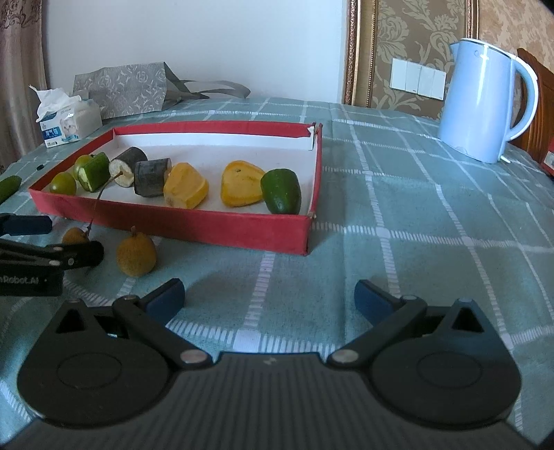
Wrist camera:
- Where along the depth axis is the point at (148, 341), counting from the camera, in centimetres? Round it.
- Around 6 cm.
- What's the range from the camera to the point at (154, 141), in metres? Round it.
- 0.34 m or so.
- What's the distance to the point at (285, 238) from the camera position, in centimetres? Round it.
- Around 17 cm.
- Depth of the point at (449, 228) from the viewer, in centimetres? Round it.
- 20 cm from the camera.
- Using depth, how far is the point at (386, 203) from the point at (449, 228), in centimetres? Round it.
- I get 7 cm.
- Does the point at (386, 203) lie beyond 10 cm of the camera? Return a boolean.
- True
